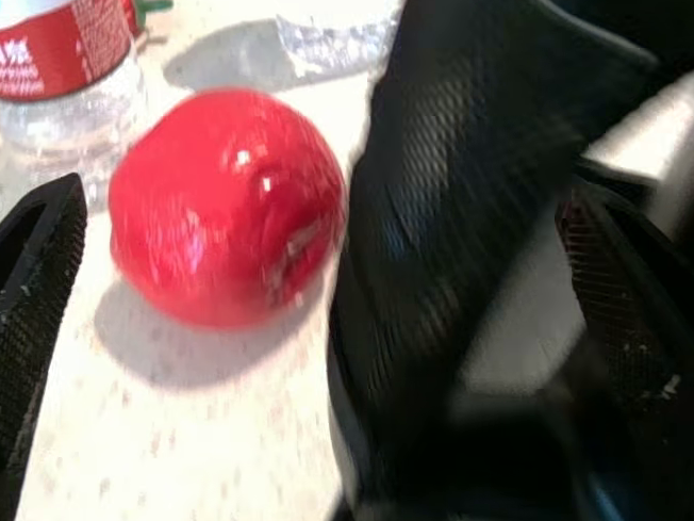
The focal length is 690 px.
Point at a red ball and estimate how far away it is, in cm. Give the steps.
Location: (229, 185)
Opposite edges: (142, 294), (311, 125)
Size in the image = sqrt((311 - 142)^2 + (294 - 125)^2) = 239 px
Actual size ≈ 7.7 cm
Depth = focal length * actual size / size in the image = 690 * 7.7 / 239 = 22.2 cm
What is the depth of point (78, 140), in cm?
27.2
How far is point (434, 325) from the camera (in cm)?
9.5
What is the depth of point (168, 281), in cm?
21.4
